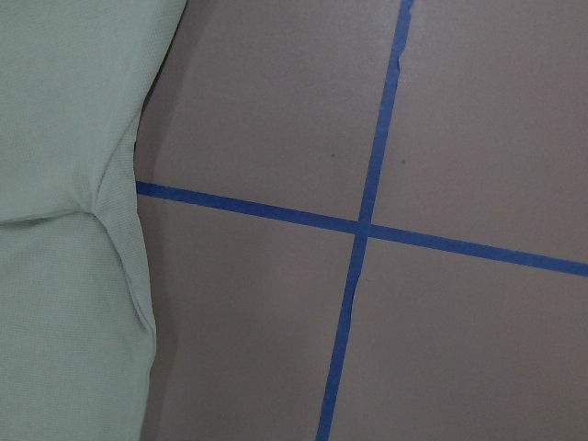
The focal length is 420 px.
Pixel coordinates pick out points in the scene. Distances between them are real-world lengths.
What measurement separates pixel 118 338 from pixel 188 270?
7.3 centimetres

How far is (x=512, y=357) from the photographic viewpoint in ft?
1.08

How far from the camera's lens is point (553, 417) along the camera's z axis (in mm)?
331

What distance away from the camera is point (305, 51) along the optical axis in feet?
1.07

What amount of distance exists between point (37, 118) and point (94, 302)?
0.481ft

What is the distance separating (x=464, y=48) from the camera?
1.082 ft

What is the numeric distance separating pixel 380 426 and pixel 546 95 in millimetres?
288

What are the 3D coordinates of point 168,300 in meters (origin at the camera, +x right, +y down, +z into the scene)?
(-0.097, 0.063, 0.326)

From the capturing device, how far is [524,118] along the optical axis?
1.084 feet

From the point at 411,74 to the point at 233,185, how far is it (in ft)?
0.53

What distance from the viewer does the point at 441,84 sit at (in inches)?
12.97

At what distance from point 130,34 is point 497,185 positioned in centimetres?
30.6

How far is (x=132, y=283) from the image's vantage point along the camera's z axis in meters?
0.31

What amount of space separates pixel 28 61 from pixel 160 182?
13.6 centimetres

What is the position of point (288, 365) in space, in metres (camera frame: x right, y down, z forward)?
(-0.005, 0.112, 0.327)

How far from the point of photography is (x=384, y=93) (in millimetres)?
329

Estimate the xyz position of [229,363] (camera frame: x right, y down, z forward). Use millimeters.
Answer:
(-51, 111, 326)

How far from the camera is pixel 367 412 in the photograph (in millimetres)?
328
